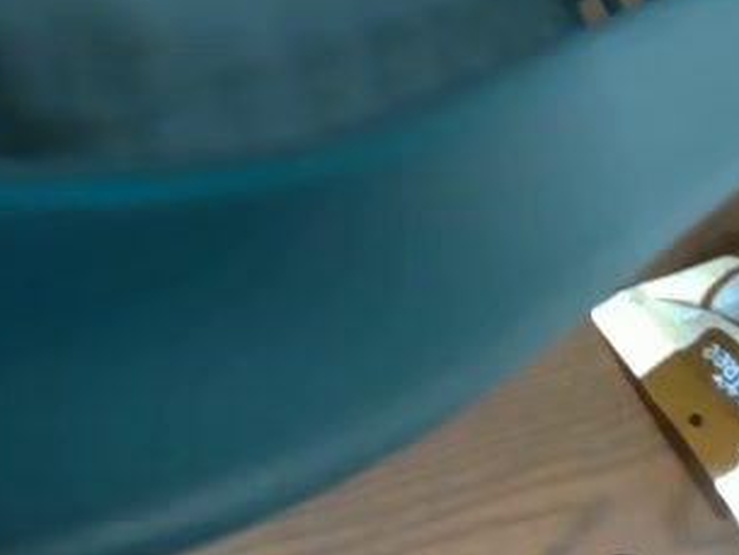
Point x=643, y=447 is at a depth of 0.396 meters.
Point x=589, y=536 has a depth from the camera of 0.364 meters.
Along the viewing axis, point x=463, y=59 lies beyond point x=226, y=146 by 0.069 meters.
Measured from the camera, point x=490, y=485 is 0.351 meters away.
The camera is separated from point x=260, y=536 by 0.302 meters.
The distance between the lens and point x=102, y=117 is 0.299 meters.
